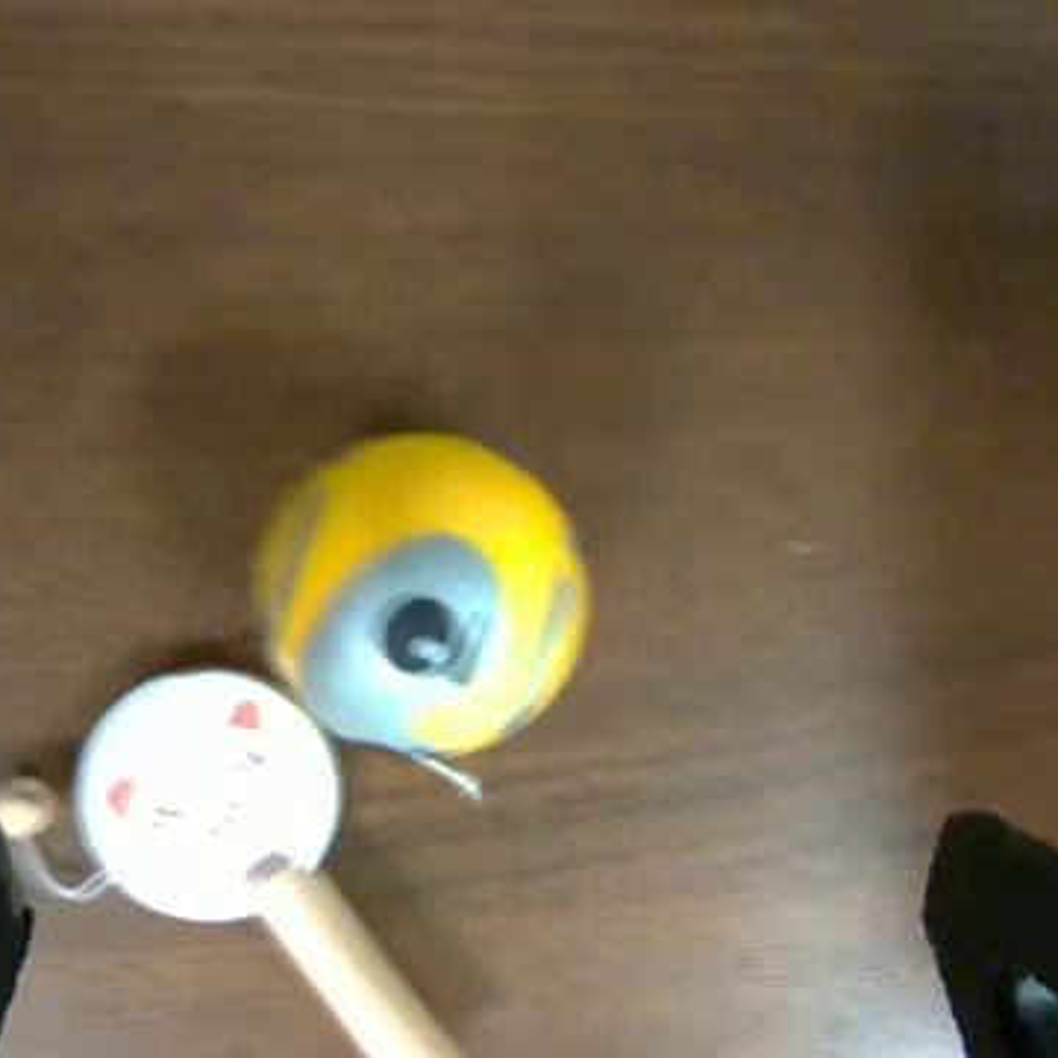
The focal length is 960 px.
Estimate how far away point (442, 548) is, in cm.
15.0
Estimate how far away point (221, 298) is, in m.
0.203
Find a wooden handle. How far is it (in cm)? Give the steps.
Position in the image: (310, 915)
Opposite edges: (320, 994), (378, 950)
Size in pixels = √((378 - 320)² + (994 - 950)²) = 73 px
Real size ≈ 1.4 cm
Depth = focal length × real size / size in pixels = 960 × 1.4 / 73 = 18.4 cm
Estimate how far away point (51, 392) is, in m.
0.199
